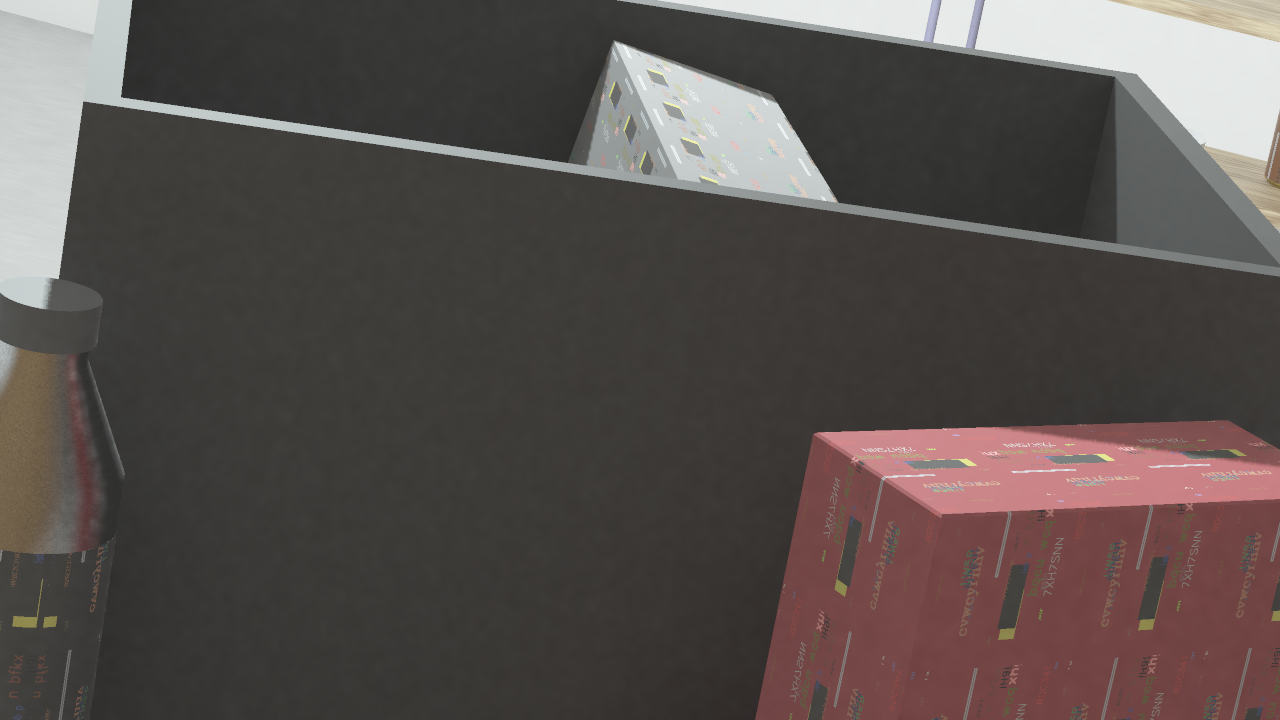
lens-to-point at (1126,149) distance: 53.9 in.
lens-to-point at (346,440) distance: 45.3 in.
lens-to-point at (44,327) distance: 42.3 in.
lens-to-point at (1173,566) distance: 42.3 in.
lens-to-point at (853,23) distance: 180.3 in.
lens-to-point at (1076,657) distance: 42.0 in.
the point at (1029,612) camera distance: 41.4 in.
